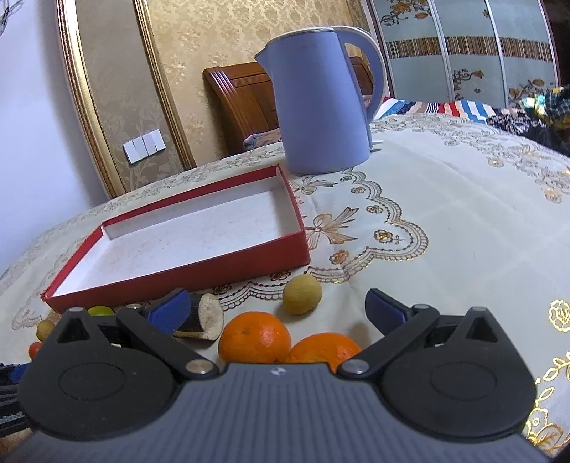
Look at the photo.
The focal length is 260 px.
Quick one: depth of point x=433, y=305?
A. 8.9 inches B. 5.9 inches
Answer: B
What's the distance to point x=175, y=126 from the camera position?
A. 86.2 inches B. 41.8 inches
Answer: B
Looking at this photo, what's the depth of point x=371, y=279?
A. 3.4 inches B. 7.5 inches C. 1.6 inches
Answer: B
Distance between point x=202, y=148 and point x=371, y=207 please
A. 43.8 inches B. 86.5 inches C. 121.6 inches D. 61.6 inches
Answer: A
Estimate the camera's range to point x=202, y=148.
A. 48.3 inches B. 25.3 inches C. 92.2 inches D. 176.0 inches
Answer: A
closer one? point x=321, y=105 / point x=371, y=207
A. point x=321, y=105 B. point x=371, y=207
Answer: B
